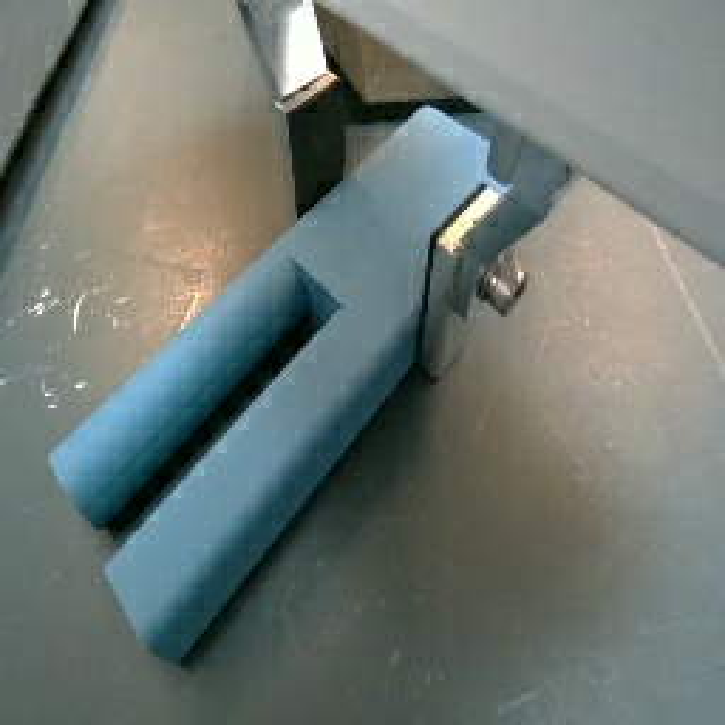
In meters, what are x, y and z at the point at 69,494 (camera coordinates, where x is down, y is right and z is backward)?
(0.027, -0.079, -0.121)

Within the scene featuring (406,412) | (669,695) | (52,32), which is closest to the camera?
(669,695)

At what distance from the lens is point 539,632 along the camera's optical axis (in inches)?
4.10

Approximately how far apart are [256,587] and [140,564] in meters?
0.028

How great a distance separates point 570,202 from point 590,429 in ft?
0.246

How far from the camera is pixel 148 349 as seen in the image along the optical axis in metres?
0.147

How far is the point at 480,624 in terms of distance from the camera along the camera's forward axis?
0.347 feet

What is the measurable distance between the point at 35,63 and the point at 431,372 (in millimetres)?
216

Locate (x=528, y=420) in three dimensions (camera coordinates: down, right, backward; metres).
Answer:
(0.013, 0.051, -0.129)

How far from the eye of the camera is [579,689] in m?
0.099

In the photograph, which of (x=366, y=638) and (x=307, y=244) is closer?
(x=366, y=638)

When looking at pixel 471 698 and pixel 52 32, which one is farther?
pixel 52 32

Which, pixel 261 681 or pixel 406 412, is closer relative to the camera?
pixel 261 681

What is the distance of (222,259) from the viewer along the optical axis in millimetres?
164

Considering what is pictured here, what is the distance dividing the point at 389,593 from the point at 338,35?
171mm

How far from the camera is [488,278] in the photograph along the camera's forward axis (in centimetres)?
11.6

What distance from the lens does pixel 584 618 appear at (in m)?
0.105

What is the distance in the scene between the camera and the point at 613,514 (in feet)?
0.379

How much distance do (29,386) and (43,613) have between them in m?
0.059

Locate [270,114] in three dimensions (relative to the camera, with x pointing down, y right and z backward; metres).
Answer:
(-0.086, -0.039, -0.204)

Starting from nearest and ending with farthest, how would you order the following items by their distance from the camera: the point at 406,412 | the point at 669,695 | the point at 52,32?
1. the point at 669,695
2. the point at 406,412
3. the point at 52,32

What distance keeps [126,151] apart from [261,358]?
0.113 metres

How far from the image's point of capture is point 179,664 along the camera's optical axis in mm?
105
